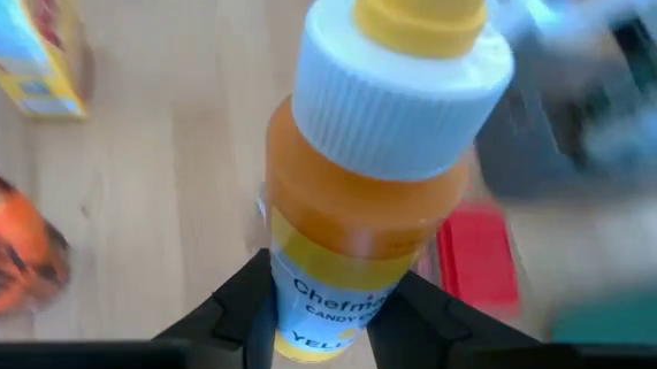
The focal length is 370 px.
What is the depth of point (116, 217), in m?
0.27
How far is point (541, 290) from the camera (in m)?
0.32
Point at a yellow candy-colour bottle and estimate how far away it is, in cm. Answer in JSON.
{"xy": [405, 70], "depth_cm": 4.5}
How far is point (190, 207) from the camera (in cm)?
27.9
